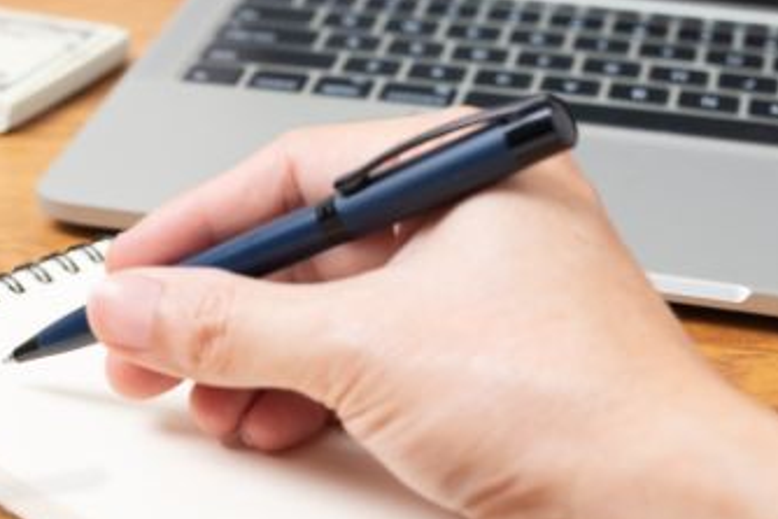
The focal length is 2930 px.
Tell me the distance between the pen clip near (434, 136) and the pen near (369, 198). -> 19 mm.
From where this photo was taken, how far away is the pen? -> 603 mm.
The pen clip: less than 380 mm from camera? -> No.
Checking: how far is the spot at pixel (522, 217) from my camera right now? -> 592 mm.
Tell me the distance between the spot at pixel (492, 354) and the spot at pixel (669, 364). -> 35 mm.
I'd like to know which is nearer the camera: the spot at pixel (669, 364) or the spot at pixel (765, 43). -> The spot at pixel (669, 364).
